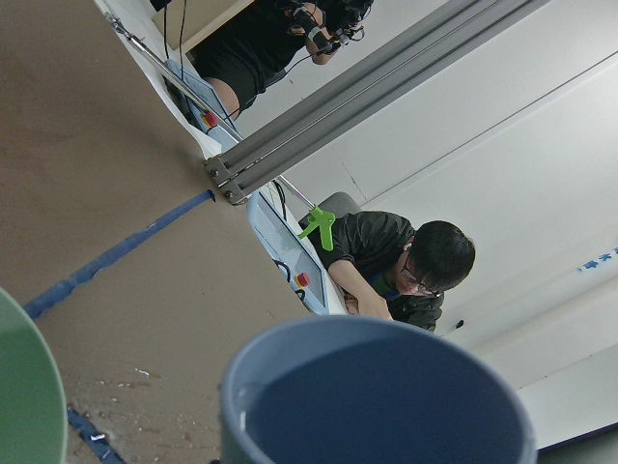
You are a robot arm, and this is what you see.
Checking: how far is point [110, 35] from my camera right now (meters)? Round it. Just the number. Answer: 0.54
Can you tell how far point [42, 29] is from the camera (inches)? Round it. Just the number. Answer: 16
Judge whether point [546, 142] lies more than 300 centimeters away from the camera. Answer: No
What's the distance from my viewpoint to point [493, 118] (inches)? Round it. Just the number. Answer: 95
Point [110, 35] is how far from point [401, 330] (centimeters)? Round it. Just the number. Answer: 54
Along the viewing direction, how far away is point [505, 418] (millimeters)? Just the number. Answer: 141
